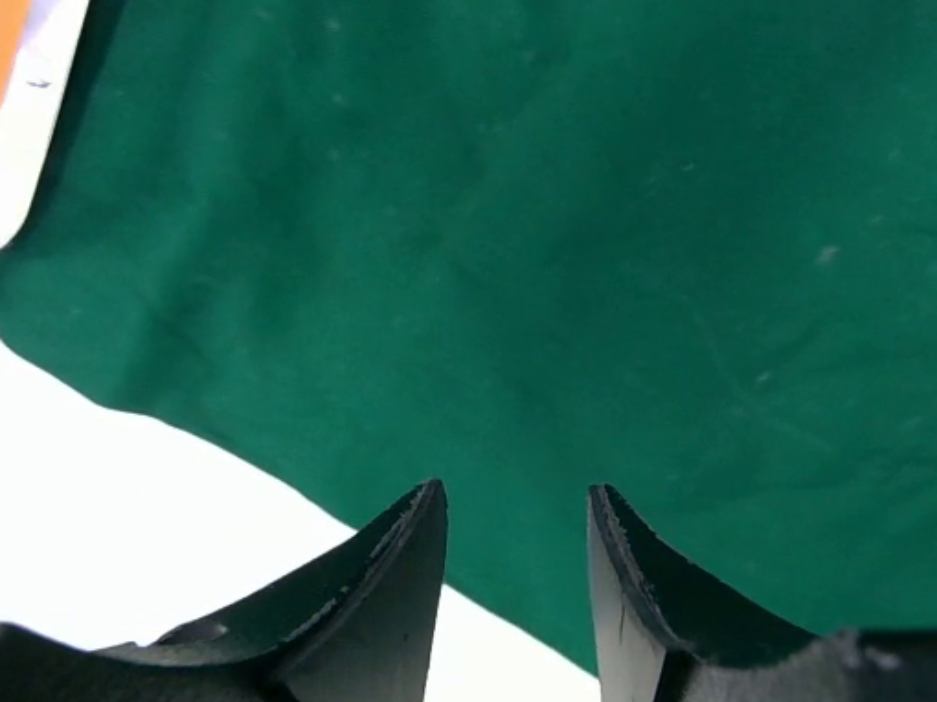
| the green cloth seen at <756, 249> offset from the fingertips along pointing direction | 9 centimetres |
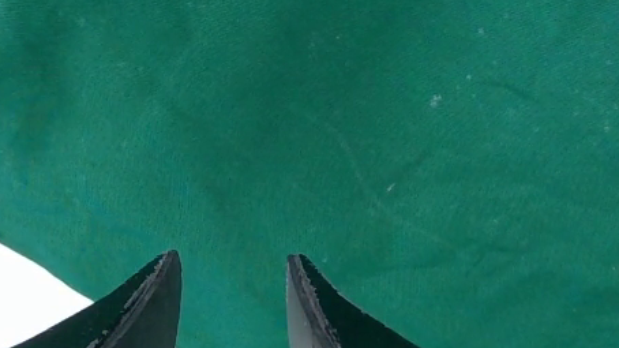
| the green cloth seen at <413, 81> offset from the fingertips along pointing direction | 9 centimetres |
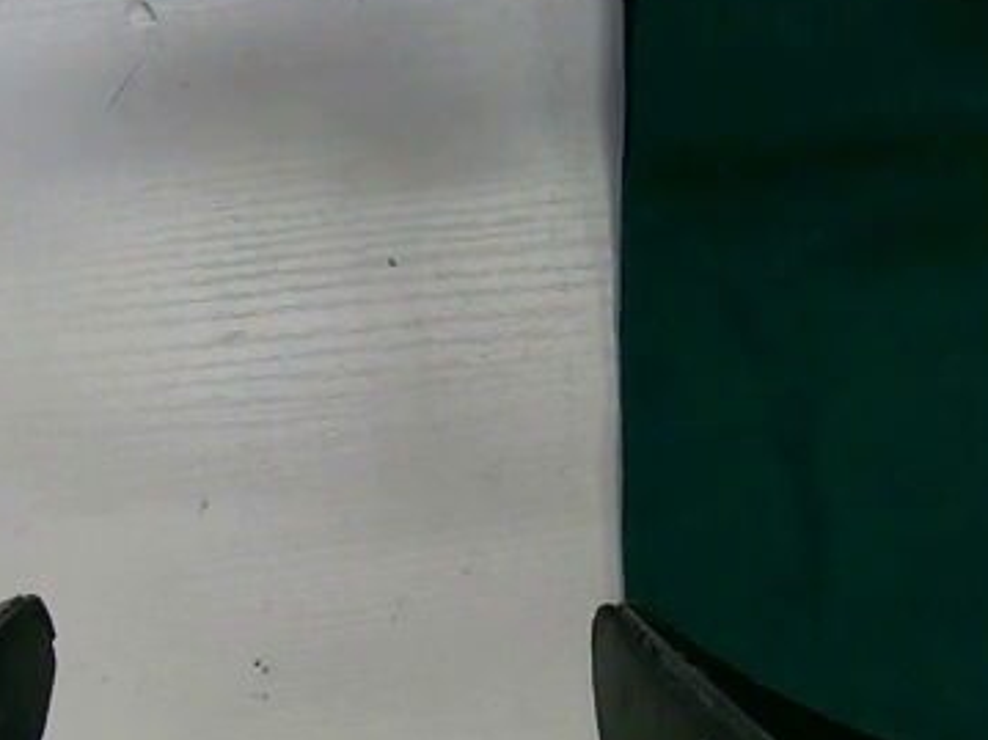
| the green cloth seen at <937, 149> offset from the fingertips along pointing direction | 11 centimetres |
